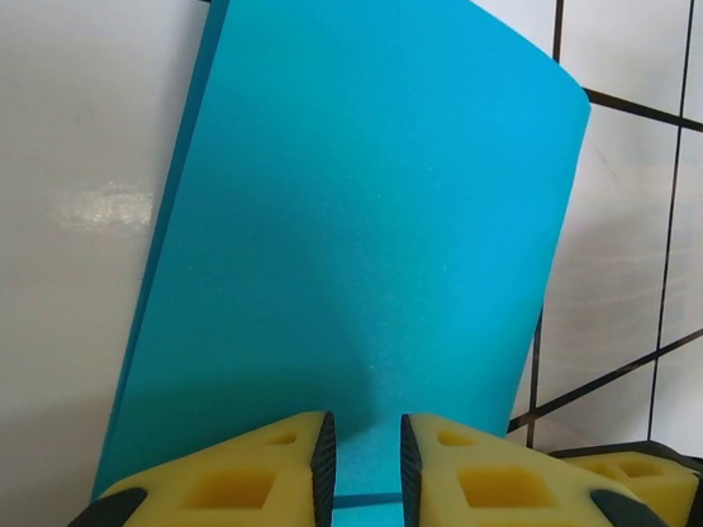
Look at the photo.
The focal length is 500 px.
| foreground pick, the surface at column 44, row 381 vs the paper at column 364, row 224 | The surface at column 44, row 381. |
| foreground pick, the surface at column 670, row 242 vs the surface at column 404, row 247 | The surface at column 404, row 247. |
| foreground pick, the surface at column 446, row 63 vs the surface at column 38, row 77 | The surface at column 38, row 77. |
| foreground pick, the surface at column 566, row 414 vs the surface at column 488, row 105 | The surface at column 488, row 105. |
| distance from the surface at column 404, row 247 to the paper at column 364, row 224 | 1.2 cm. |
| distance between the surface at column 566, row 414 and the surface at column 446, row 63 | 12.6 cm. |
